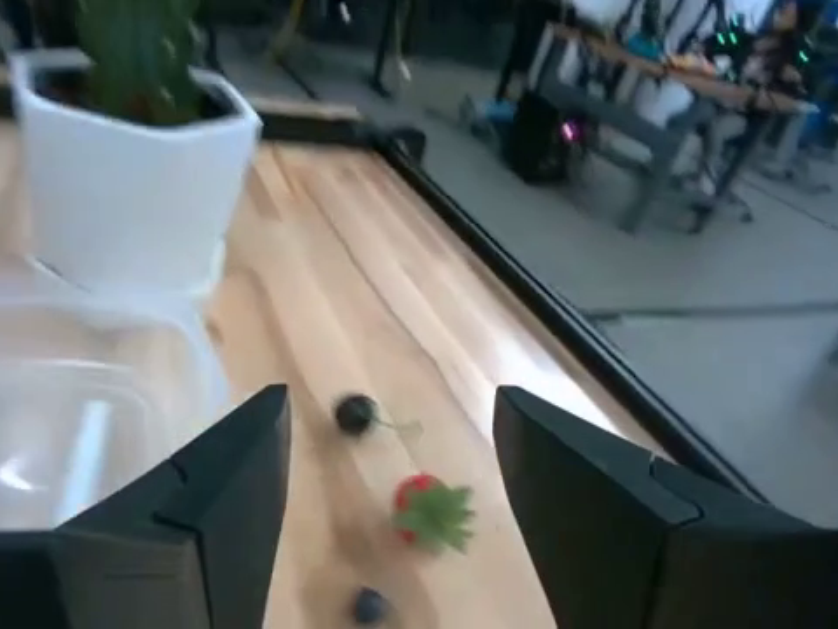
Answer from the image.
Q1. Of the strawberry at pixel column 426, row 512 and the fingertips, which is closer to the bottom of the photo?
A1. The strawberry at pixel column 426, row 512.

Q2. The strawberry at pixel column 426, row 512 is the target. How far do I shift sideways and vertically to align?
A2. 1.0 inches to the right, then 5.2 inches down.

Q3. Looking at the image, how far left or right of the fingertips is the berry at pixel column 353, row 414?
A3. 0.4 inches to the left.

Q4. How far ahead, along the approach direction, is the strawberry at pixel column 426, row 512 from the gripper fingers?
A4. 5.1 inches.

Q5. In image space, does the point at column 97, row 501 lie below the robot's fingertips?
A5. Yes.

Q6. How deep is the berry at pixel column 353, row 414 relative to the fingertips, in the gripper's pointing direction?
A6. 7.5 inches.

